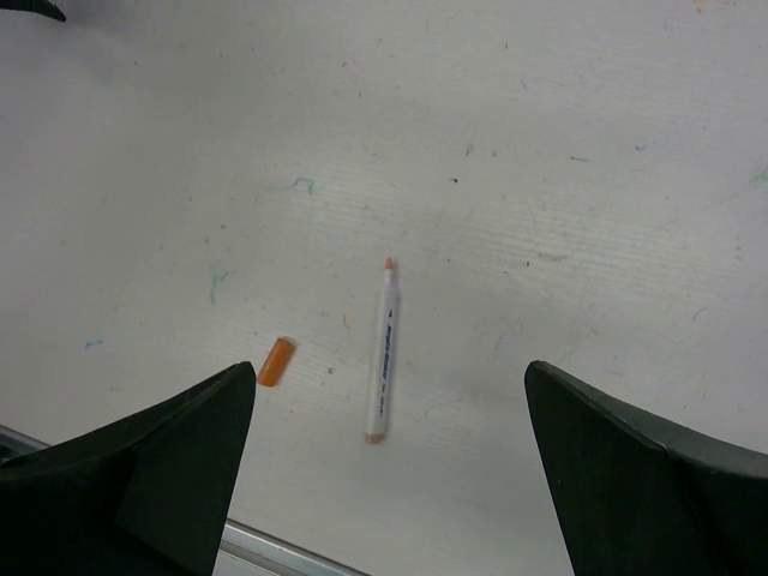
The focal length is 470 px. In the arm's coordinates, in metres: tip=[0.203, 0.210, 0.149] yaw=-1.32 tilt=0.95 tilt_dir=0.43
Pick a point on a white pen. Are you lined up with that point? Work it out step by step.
White pen: at (379, 384)
Where the gripper would land if lowered vertically: (448, 336)
Offset right in the image ≈ -0.042 m
Offset up in the image ≈ -0.030 m
Image right, in the arm's axes = (cos(yaw), sin(yaw)) = (cos(-1.32), sin(-1.32)) = (0.248, -0.969)
Image up, in the arm's axes = (-sin(yaw), cos(yaw)) = (0.969, 0.248)
Move = offset right × image right + offset up × image up = -0.042 × (0.248, -0.969) + (-0.030) × (0.969, 0.248) = (-0.039, 0.033) m
Goal = tip + move = (0.203, 0.210) + (-0.039, 0.033) = (0.164, 0.243) m
Distance to move = √((-0.039)² + 0.033²) = 0.051 m
Lined up (within 0.02 m)? 0.051 ≥ 0.02, so no
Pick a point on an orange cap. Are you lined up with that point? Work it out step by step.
Orange cap: at (281, 353)
Where the gripper would land if lowered vertically: (448, 336)
Offset right in the image ≈ -0.105 m
Offset up in the image ≈ -0.011 m
Image right, in the arm's axes = (cos(yaw), sin(yaw)) = (cos(-1.32), sin(-1.32)) = (0.248, -0.969)
Image up, in the arm's axes = (-sin(yaw), cos(yaw)) = (0.969, 0.248)
Move = offset right × image right + offset up × image up = -0.105 × (0.248, -0.969) + (-0.011) × (0.969, 0.248) = (-0.037, 0.099) m
Goal = tip + move = (0.203, 0.210) + (-0.037, 0.099) = (0.166, 0.309) m
Distance to move = √((-0.037)² + 0.099²) = 0.106 m
Lined up (within 0.02 m)? 0.106 ≥ 0.02, so no
